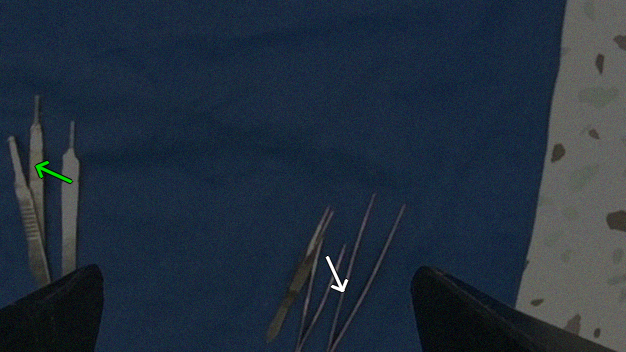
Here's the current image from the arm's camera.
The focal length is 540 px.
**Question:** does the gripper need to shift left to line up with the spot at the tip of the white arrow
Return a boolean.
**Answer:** False

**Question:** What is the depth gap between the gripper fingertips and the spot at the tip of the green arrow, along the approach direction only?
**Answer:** ~0.162 meters.

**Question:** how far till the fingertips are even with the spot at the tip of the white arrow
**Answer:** ~0.110 meters.

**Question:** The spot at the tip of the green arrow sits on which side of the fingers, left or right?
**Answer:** Left.

